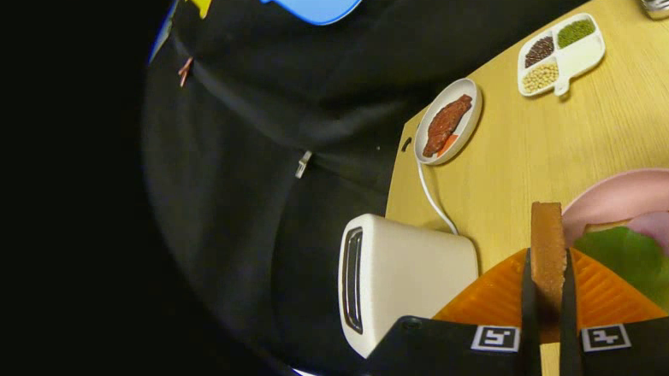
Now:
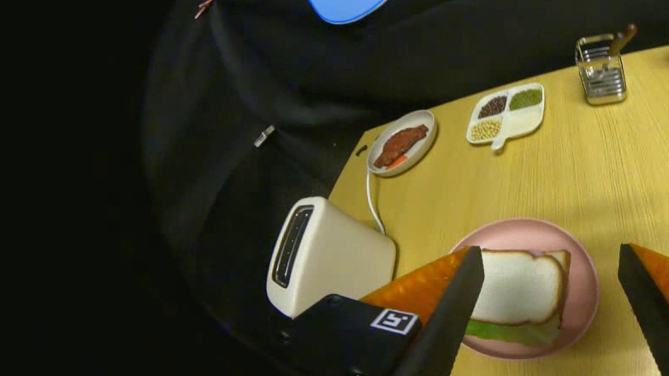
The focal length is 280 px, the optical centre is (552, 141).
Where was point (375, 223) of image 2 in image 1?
[442, 222]
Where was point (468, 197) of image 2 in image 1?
[545, 160]
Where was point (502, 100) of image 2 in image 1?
[547, 41]
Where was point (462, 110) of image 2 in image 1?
[504, 65]
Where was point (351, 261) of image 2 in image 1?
[425, 276]
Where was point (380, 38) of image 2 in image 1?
[385, 19]
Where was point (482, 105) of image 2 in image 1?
[525, 53]
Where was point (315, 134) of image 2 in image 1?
[354, 143]
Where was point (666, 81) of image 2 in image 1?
out of view
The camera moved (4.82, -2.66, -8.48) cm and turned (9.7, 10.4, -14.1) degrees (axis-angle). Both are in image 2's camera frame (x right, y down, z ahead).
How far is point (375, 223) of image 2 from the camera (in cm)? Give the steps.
In image 1: (442, 222)
Lens distortion: too large to triangulate
Depth ≈ 43.8 cm
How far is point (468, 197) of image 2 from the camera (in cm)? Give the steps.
In image 1: (545, 160)
Lens distortion: too large to triangulate
Depth ≈ 42.2 cm
